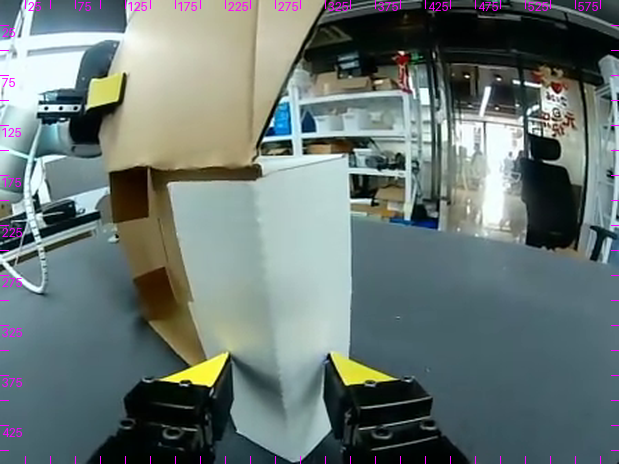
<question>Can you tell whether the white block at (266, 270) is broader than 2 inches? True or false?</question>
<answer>true</answer>
